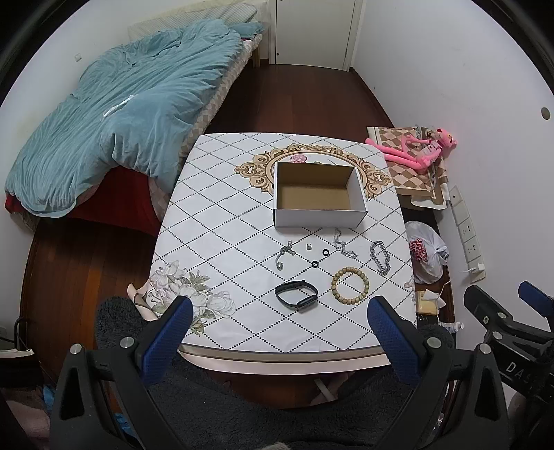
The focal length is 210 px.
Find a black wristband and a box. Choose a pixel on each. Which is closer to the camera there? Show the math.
Black wristband: pixel (291, 285), depth ≈ 37.9 cm
Box: pixel (310, 194), depth ≈ 47.9 cm
Compare the depths: 37.9 < 47.9
Closer: black wristband
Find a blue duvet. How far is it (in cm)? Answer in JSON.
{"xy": [172, 72], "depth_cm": 59.0}
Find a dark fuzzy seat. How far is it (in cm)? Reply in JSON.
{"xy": [195, 396], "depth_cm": 24.9}
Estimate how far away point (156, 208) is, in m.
0.56
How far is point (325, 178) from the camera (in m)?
0.47
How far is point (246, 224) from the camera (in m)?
0.44
